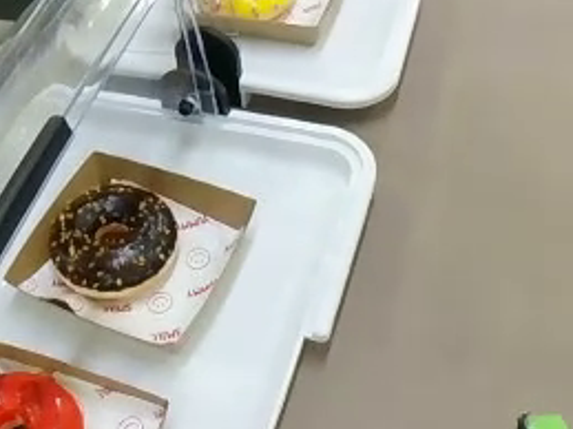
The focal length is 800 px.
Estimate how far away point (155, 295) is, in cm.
55.5
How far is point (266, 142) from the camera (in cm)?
62.4
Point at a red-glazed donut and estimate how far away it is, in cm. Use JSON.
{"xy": [21, 416], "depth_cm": 48.9}
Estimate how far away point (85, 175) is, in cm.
60.6
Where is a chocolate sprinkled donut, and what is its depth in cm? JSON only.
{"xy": [116, 235], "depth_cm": 56.9}
